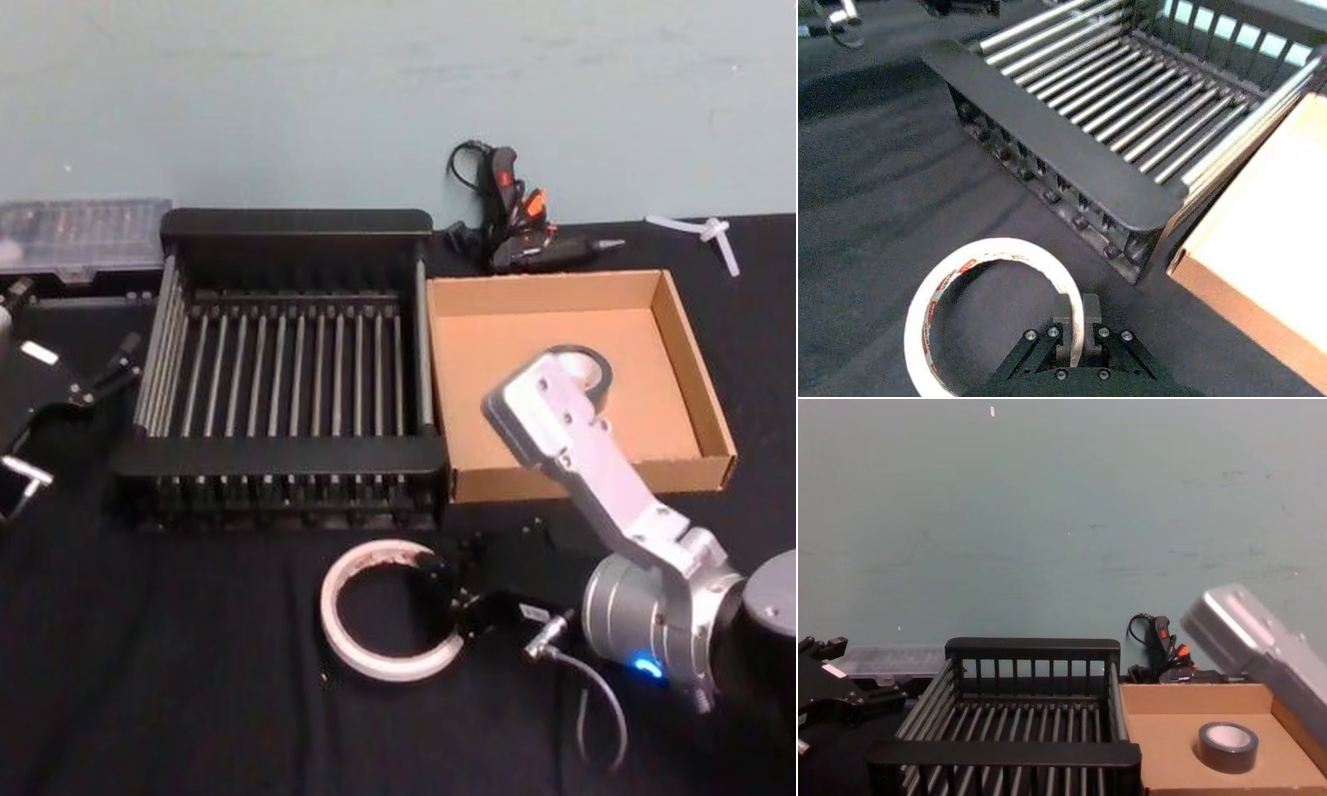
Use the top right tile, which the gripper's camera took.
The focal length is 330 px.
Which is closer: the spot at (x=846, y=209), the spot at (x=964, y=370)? The spot at (x=964, y=370).
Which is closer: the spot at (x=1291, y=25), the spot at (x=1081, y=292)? The spot at (x=1081, y=292).
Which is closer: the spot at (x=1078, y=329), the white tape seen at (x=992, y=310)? The spot at (x=1078, y=329).
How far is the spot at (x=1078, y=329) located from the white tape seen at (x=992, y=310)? 6.7 centimetres.
